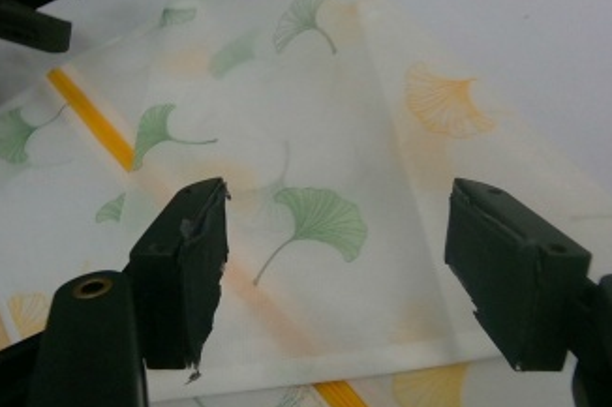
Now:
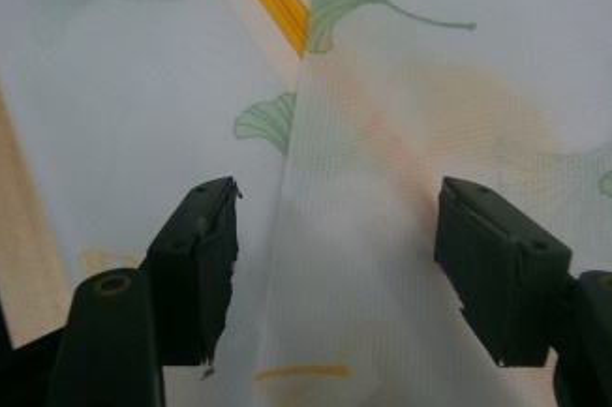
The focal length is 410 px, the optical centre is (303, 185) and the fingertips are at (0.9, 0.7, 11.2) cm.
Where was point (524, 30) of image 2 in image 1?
[241, 137]
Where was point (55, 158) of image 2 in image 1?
out of view
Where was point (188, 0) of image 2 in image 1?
[74, 160]
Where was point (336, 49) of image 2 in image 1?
[145, 166]
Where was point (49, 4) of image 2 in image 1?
out of view
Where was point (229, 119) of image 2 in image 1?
[93, 213]
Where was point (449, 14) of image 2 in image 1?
[203, 137]
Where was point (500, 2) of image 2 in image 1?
[230, 126]
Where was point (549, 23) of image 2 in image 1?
[253, 131]
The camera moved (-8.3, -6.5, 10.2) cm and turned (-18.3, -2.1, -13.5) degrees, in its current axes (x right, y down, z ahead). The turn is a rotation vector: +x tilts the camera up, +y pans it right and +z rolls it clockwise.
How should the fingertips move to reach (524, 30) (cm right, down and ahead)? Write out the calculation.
Same point in image 1: (241, 137)
Lens distortion: small
Without the rotation = (241, 137) rotated by (18.3, 2.1, 13.5) degrees = (281, -17)
Disparity in x = 281 - 524 = -243 px
Pixels from centre = 281 - 303 = -22 px
Depth = (focal length · move right - pixels from centre · move ahead) / disparity = (410 · (-8.3) - (-22) · 10.2) / (-243) = (-3403 - (-224.4)) / (-243) = -3178.6 / (-243) = 13.1 cm
Right of the camera = (x - centre x) · depth / focal length = (524 - 303) · 13.1 / 410 = 7.1 cm
Down from the camera = (y - centre y) · depth / focal length = (30 - 185) · 13.1 / 410 = -5.0 cm
Offset = (right, down, depth) - fingertips = (7.1, -5.0, 13.1) - (0.9, 0.7, 11.2) = (6.2, -5.7, 1.9) cm
Between the fingers? no
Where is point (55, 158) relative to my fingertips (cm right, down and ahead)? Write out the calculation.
Same point in image 1: out of view, so can't triangulate
Depth by eye ≈ 12.9 cm
Right of the camera = (x - centre x) · depth / focal length = (55 - 303) · 12.9 / 410 = -7.8 cm
Down from the camera = (y - centre y) · depth / focal length = (158 - 185) · 12.9 / 410 = -0.8 cm
Offset = (right, down, depth) - fingertips = (-7.8, -0.8, 12.9) - (0.9, 0.7, 11.2) = (-8.7, -1.5, 1.7) cm
Between the fingers? no
